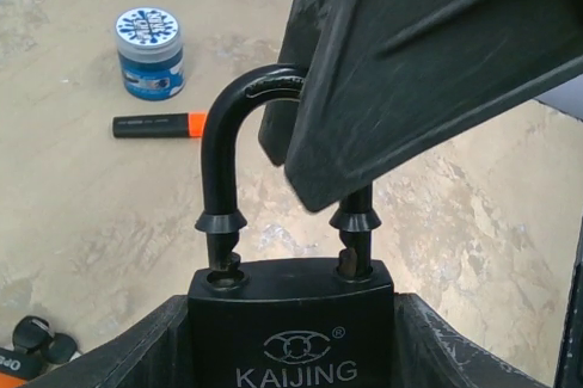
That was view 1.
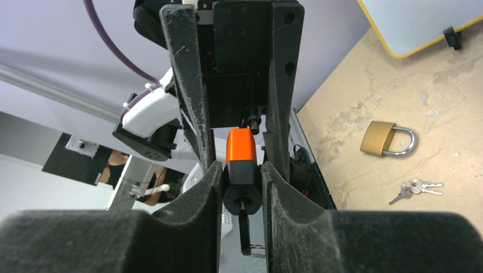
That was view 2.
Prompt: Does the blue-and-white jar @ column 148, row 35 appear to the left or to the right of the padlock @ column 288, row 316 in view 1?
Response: left

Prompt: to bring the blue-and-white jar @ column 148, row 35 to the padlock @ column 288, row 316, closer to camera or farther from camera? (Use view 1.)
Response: closer

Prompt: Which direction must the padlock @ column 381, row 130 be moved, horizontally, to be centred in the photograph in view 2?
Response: left

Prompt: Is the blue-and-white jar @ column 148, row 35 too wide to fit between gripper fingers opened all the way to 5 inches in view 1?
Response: No.

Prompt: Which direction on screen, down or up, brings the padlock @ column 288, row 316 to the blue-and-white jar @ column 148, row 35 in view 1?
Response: up

